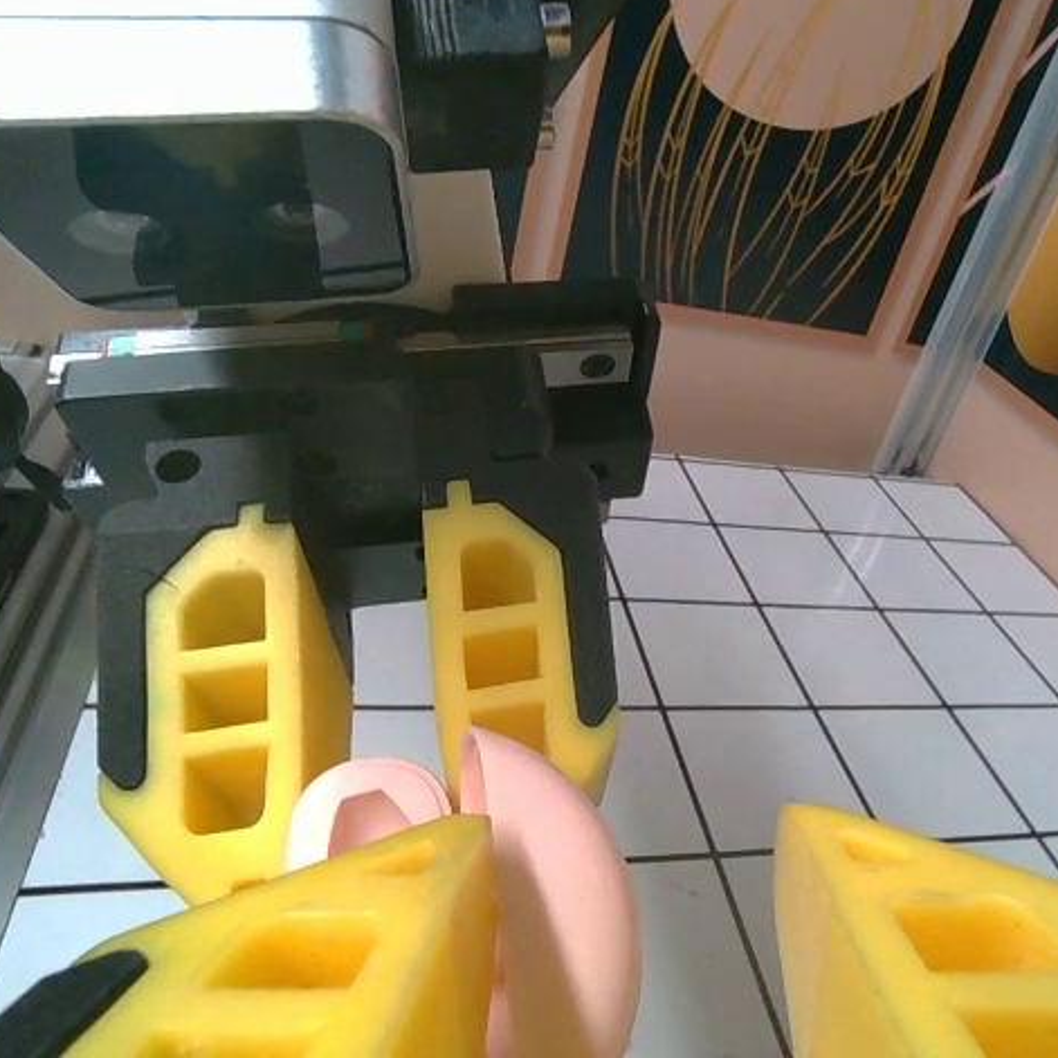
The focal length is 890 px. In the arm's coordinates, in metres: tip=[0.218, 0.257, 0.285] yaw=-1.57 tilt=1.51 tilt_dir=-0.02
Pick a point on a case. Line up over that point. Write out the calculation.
Case: pixel (560, 899)
Spot straight below the gripper: (624, 880)
Gap right in the image ≈ -0.006 m
Gap up in the image ≈ -0.003 m
Image right, in the arm's axes = (cos(yaw), sin(yaw)) = (cos(-1.57), sin(-1.57)) = (0.001, -1.000)
Image up, in the arm's axes = (-sin(yaw), cos(yaw)) = (1.000, 0.001)
Move = gap right × image right + gap up × image up = -0.006 × (0.001, -1.000) + (-0.003) × (1.000, 0.001) = (-0.003, 0.006) m
Goal = tip + move = (0.218, 0.257) + (-0.003, 0.006) = (0.215, 0.263) m
Distance to move = √((-0.003)² + 0.006²) = 0.007 m
Already lined up (within 0.02 m)? 0.007 < 0.02, so yes
